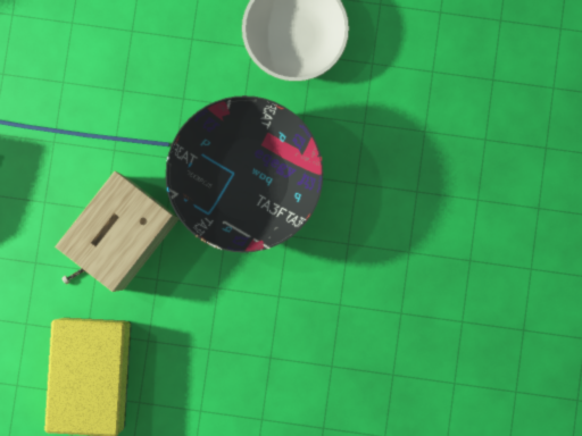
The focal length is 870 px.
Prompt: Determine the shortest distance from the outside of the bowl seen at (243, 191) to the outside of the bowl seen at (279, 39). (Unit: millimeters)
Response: 31 mm

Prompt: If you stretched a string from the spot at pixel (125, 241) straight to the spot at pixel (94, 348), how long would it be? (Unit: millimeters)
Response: 97 mm

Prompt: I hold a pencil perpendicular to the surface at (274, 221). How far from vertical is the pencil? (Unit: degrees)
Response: 43 deg

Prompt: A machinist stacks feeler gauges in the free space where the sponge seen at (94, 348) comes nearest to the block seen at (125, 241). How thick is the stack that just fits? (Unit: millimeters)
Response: 27 mm

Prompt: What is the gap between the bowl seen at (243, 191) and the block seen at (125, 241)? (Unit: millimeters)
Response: 5 mm

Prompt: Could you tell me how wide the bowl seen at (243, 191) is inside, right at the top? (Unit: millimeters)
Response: 131 mm

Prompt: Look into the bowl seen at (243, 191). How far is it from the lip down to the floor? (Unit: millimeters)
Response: 49 mm

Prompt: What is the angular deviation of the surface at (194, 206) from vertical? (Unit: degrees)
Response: 41 deg

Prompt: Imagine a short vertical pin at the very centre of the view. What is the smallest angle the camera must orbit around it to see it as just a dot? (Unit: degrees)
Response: 3 deg

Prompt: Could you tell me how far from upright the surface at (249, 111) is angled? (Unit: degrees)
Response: 32 deg

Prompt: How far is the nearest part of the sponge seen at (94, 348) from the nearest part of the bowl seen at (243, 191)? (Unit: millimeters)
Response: 101 mm

